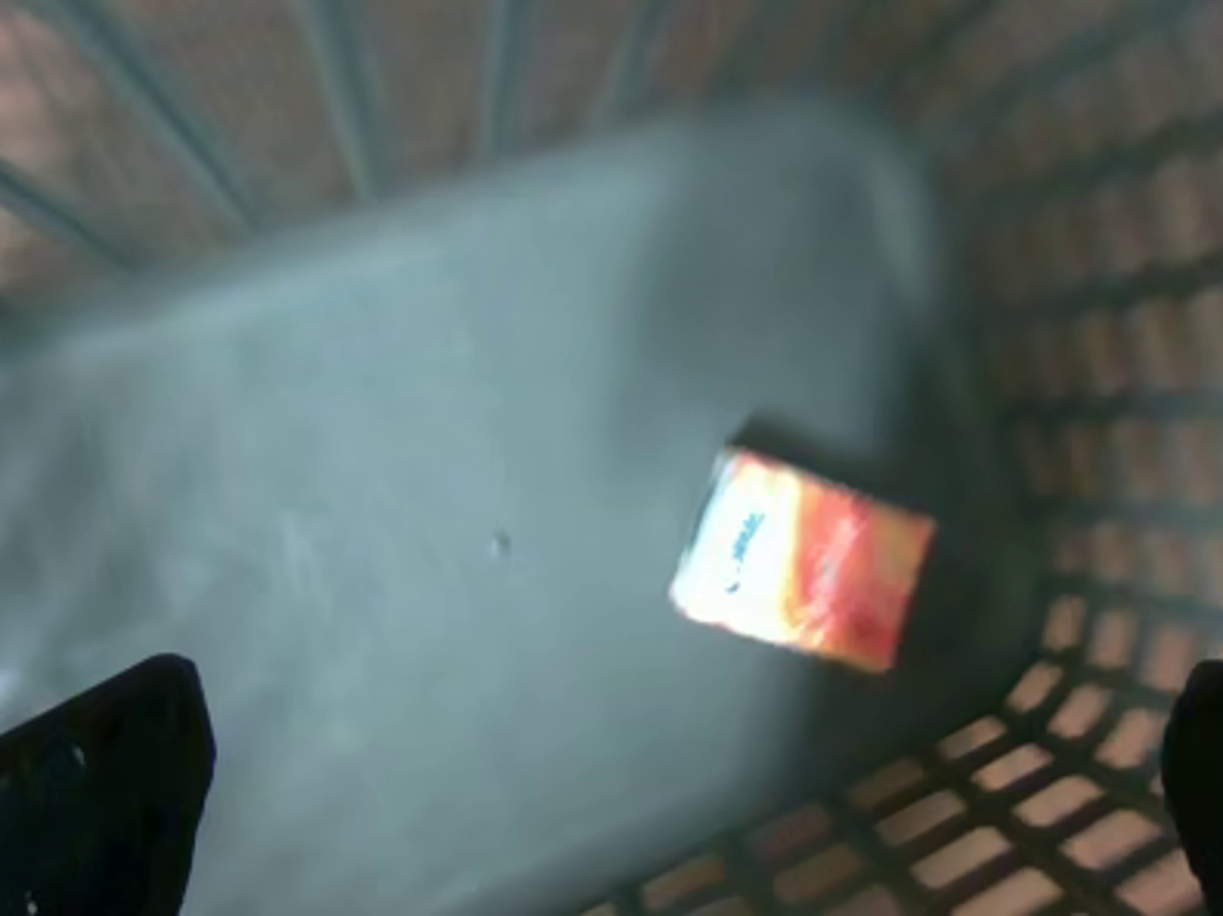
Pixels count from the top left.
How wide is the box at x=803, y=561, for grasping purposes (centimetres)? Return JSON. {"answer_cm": 5}
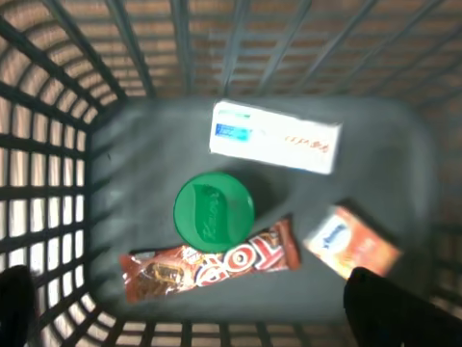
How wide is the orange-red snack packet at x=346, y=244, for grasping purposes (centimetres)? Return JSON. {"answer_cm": 8}
